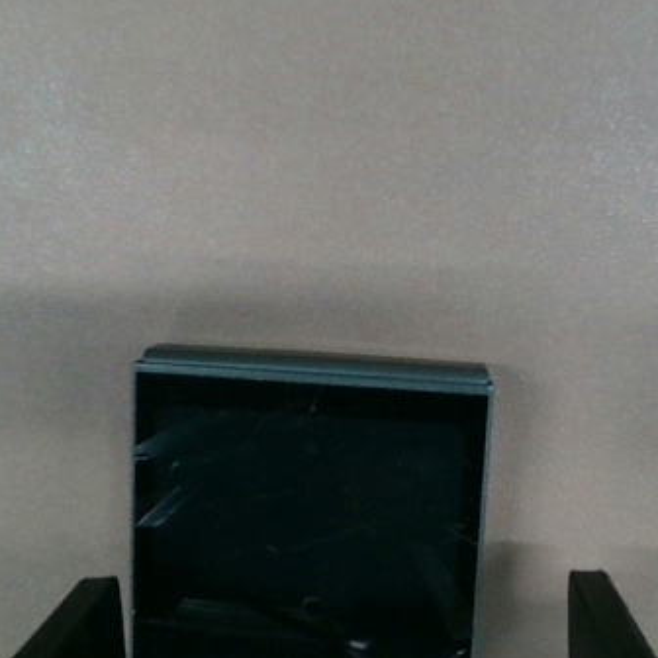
please estimate depth for the phone at (x=310, y=484)
I need it in centimeters.
14.7
With depth held fixed, what translation aligns the gripper with the phone at (x=310, y=484)? I need it in centimeters.
0.6 to the left, then 2.8 up
